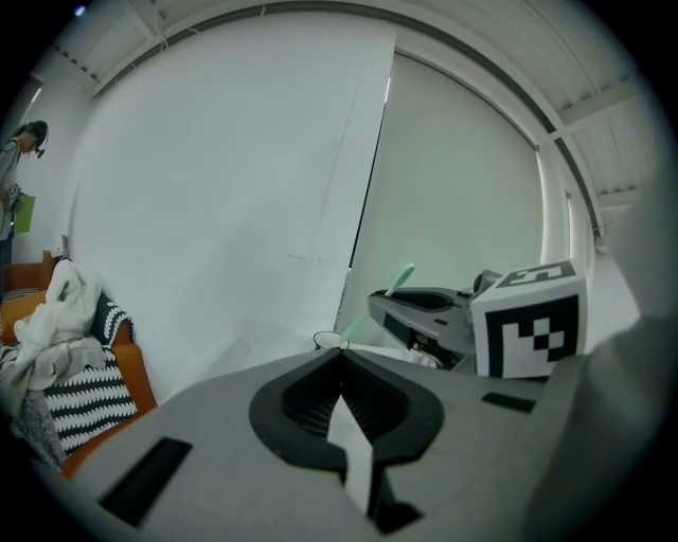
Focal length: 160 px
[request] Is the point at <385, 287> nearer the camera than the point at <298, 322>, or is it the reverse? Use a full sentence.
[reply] Of the point at <385, 287> and the point at <298, 322>, the camera is closer to the point at <298, 322>.
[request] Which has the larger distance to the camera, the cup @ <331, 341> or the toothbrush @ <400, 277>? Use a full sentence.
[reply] Comparing the toothbrush @ <400, 277> and the cup @ <331, 341>, the more distant object is the cup.
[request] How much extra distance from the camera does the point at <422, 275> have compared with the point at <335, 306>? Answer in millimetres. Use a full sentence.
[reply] The point at <422, 275> is farther from the camera than the point at <335, 306> by 194 millimetres.
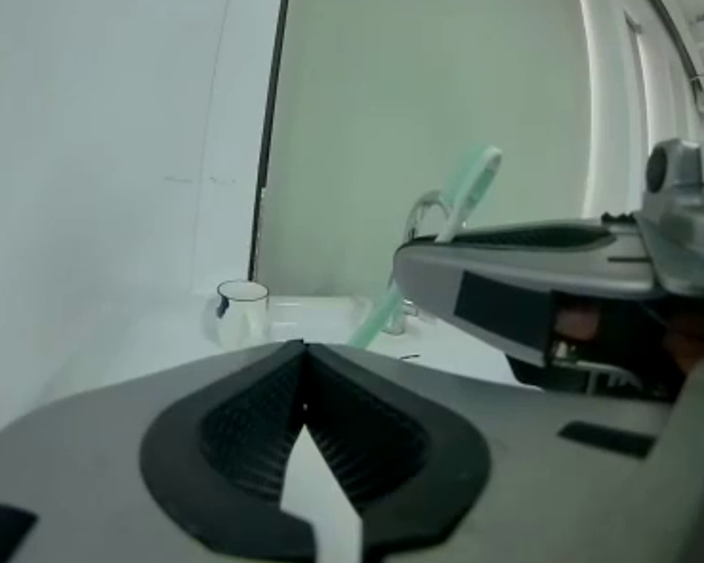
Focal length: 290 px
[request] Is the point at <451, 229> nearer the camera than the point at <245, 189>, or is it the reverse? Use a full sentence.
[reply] Of the point at <451, 229> and the point at <245, 189>, the camera is closer to the point at <451, 229>.
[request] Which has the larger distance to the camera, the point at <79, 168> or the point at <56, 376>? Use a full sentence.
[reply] Comparing the point at <56, 376> and the point at <79, 168>, the more distant object is the point at <79, 168>.
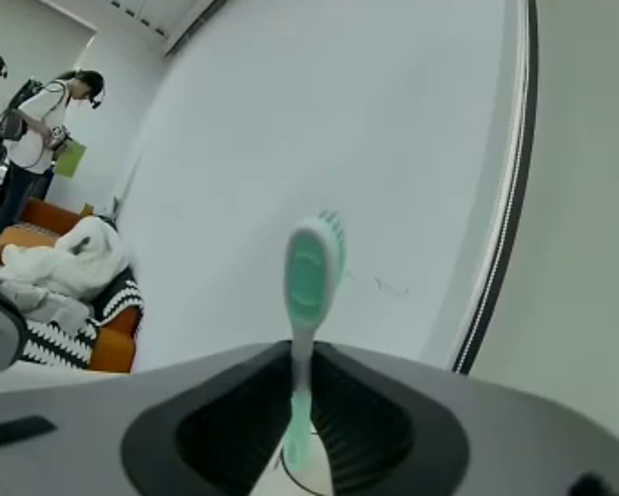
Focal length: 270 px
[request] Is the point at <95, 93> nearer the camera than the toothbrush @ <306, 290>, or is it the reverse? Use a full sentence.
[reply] Of the point at <95, 93> and the toothbrush @ <306, 290>, the camera is closer to the toothbrush @ <306, 290>.
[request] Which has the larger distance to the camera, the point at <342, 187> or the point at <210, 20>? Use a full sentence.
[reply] Comparing the point at <210, 20> and the point at <342, 187>, the more distant object is the point at <210, 20>.
